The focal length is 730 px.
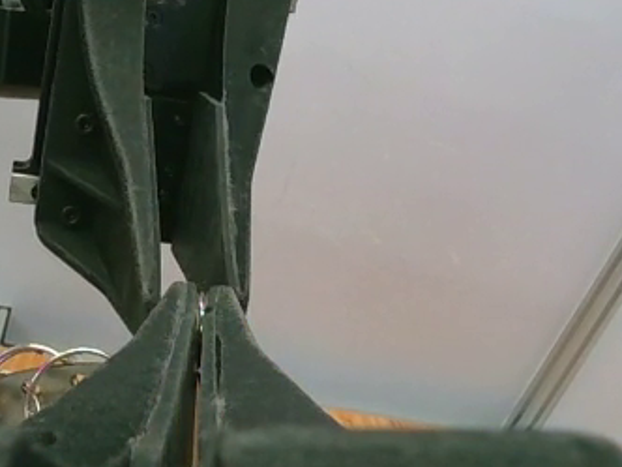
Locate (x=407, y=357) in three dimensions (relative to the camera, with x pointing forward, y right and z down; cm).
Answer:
(99.9, 12.6, 16.4)

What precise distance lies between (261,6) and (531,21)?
662mm

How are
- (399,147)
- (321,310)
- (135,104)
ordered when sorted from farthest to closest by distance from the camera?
(321,310) > (399,147) > (135,104)

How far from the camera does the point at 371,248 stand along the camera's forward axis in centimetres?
91.0

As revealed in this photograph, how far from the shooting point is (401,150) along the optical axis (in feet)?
2.809

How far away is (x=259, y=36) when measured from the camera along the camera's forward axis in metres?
0.220

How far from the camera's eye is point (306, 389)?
0.992m

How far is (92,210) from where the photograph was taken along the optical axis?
0.216 m

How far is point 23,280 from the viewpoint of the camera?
838mm

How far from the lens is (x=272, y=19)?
0.733 feet

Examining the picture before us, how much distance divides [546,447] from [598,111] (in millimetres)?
917

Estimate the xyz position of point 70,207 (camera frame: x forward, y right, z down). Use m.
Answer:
(0.218, -0.074, -0.008)

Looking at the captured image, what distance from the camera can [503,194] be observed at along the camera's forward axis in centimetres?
90.9

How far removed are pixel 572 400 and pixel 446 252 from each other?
11.18 inches

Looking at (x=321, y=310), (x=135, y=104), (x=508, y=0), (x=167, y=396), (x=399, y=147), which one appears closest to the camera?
(x=167, y=396)

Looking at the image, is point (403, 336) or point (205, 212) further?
point (403, 336)

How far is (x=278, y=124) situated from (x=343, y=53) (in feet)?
0.343

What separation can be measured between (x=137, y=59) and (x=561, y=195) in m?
0.809

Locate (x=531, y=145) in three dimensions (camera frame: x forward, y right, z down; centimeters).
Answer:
(88.5, 25.7, -10.5)

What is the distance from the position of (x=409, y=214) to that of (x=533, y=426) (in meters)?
0.396

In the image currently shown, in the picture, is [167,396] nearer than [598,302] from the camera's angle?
Yes

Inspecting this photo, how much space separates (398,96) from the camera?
823 mm

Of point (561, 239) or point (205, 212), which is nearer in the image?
point (205, 212)
